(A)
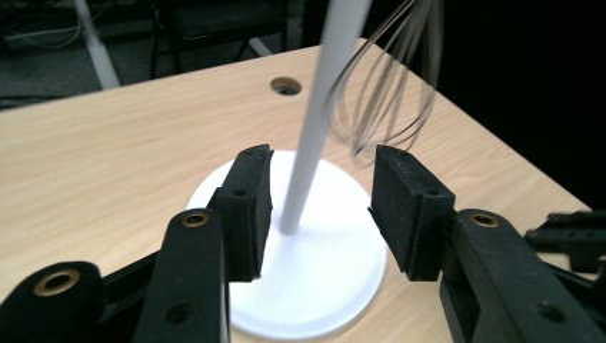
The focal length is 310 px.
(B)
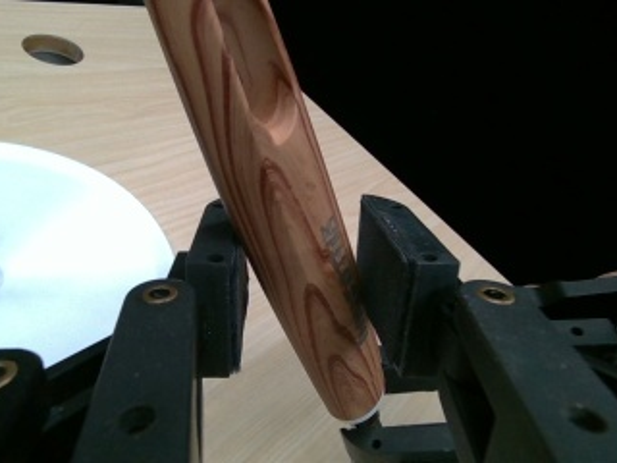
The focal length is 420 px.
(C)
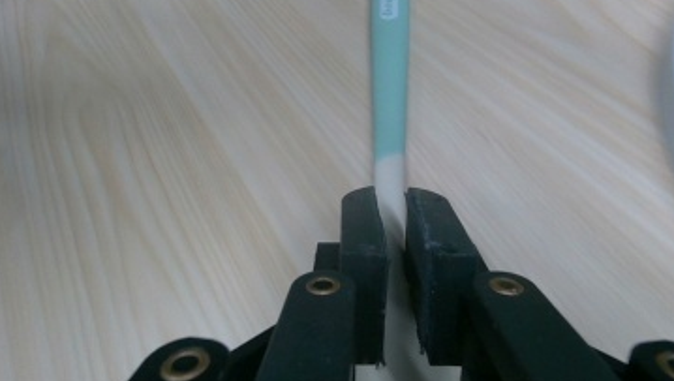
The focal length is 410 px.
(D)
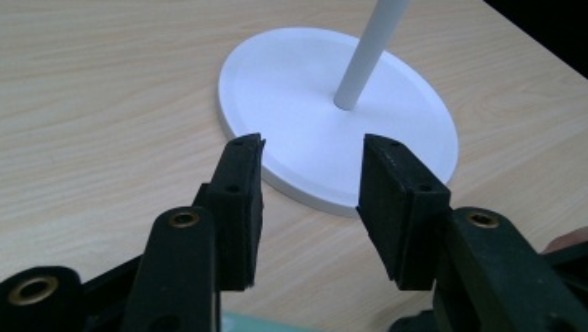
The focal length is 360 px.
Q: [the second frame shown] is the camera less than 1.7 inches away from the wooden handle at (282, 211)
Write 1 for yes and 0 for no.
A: 0
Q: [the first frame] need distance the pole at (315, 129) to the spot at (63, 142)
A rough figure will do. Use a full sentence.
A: The actual distance between the pole at (315, 129) and the spot at (63, 142) is close to 12 inches.
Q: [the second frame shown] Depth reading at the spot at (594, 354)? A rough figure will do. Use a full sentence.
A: The estimated depth of the spot at (594, 354) from the camera is 6 inches.
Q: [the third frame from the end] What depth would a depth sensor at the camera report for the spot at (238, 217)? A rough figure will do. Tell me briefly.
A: The spot at (238, 217) sits 3 inches from the camera.
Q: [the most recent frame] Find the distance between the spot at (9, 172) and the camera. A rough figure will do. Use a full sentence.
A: In camera coordinates, the spot at (9, 172) has a depth of 8 inches.
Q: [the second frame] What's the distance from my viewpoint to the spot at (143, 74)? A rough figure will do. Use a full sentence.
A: The spot at (143, 74) appears at a camera distance of 15 inches.
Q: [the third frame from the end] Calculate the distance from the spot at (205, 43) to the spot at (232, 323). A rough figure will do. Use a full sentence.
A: Measured in 3D, the distance from the spot at (205, 43) to the spot at (232, 323) is 2 inches.
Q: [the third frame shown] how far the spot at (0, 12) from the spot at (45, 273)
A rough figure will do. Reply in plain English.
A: Straight-line distance, the spot at (0, 12) to the spot at (45, 273): 6 inches.
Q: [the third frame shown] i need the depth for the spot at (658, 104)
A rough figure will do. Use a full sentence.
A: From where the picture was taken, the spot at (658, 104) is about 5 inches away.
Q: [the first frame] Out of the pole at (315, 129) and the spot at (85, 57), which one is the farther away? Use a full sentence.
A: For the pole at (315, 129) versus the spot at (85, 57), the deeper object is the spot at (85, 57).
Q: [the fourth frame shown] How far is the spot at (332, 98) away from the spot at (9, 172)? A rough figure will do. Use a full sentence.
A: Going straight from the spot at (332, 98) to the spot at (9, 172) covers 9 inches.
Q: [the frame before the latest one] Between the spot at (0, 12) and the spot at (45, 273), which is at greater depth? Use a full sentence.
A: Of the spot at (0, 12) and the spot at (45, 273), the one sitting further away is the spot at (0, 12).
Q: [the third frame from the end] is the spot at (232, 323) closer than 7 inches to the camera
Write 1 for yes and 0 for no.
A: 1
